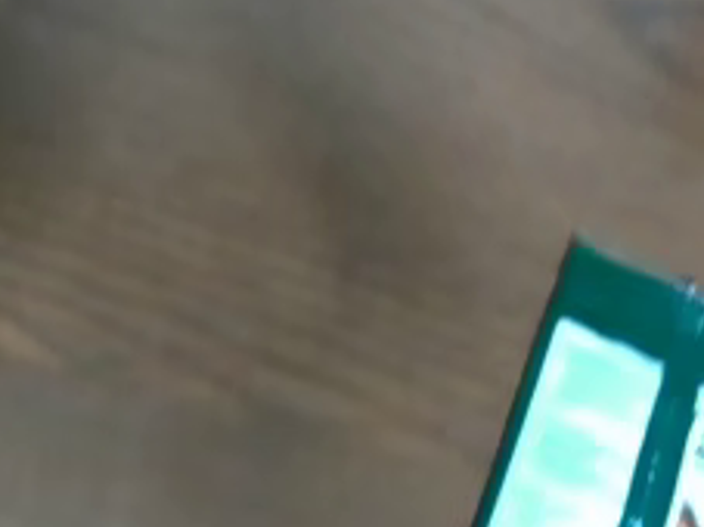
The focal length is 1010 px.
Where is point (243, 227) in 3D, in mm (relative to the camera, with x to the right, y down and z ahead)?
(-44, -14, 430)

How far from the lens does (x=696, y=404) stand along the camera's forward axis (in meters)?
0.43

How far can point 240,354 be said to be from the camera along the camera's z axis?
0.41m

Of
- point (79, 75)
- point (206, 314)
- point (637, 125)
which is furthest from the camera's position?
point (637, 125)

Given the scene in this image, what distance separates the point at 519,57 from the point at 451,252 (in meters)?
0.11

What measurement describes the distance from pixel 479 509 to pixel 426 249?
4.54 inches

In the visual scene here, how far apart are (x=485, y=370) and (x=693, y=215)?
13.8cm

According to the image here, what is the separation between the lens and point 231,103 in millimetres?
451

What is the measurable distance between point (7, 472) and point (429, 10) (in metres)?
0.28

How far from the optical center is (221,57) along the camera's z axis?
18.08 inches

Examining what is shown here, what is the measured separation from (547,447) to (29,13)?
11.18 inches

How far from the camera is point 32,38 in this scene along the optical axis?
17.52 inches

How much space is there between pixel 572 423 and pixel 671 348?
6.3 centimetres

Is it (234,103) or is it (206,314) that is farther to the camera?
(234,103)

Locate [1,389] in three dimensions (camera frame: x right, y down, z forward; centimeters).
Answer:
(-12.9, 4.8, 38.5)

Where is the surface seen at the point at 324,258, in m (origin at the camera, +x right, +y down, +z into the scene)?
(-0.011, -0.001, 0.431)

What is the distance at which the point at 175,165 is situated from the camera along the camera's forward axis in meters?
0.43

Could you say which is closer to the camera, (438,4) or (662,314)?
(662,314)

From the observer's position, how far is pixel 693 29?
1.711 feet

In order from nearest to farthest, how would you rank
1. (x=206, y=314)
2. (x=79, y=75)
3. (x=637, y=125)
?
(x=206, y=314) < (x=79, y=75) < (x=637, y=125)

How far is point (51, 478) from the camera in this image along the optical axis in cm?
37.6

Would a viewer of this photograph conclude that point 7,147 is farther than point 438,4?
No

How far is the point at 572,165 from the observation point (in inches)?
18.66
